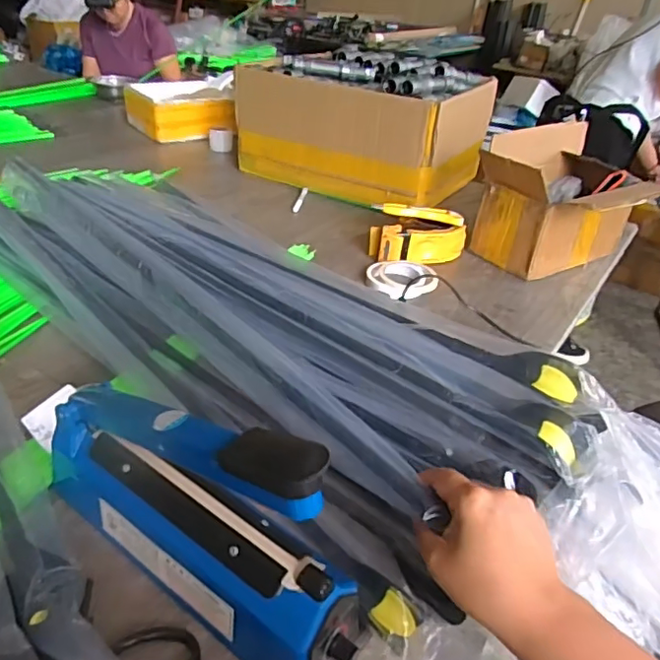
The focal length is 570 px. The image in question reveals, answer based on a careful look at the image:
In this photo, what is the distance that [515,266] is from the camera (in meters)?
0.928

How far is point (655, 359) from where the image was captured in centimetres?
191.5

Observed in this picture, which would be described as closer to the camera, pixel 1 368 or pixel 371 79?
pixel 1 368

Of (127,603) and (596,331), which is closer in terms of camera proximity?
(127,603)

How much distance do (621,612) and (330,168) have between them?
90.9cm

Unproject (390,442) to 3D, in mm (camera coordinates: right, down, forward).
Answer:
(55, 102, 515)

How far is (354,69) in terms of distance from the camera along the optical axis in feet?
3.776

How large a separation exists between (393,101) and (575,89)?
3.108 ft

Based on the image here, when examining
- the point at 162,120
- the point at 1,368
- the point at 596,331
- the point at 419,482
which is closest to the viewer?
the point at 419,482

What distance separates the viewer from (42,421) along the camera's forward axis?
529 mm

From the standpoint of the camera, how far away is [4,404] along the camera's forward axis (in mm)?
546

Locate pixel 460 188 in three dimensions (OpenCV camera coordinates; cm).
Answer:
(28.2, -30.5, 122.7)

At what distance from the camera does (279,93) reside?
3.703 feet

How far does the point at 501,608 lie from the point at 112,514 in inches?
12.16

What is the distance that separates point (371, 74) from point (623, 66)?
2.858ft

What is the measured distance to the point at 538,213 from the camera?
863 mm

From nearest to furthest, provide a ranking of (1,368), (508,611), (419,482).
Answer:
(508,611) < (419,482) < (1,368)

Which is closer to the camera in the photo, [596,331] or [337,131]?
[337,131]

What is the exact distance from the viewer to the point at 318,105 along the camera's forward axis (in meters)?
1.101

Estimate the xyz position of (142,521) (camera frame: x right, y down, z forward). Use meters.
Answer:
(-0.146, 0.149, 0.442)

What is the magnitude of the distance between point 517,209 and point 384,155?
29.6 cm

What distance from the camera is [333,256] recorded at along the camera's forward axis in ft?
3.133

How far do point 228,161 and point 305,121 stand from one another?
281 millimetres
